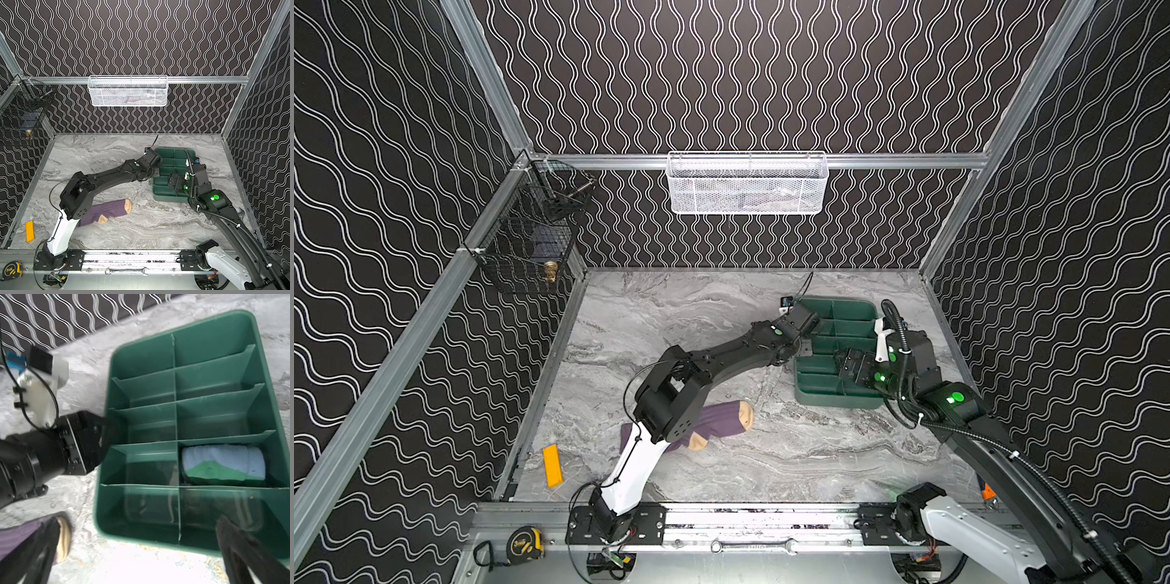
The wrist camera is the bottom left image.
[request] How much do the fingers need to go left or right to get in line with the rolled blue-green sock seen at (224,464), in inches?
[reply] Best guess: 4.3 in right.
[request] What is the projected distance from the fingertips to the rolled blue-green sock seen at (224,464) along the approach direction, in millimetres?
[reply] 104 mm forward.
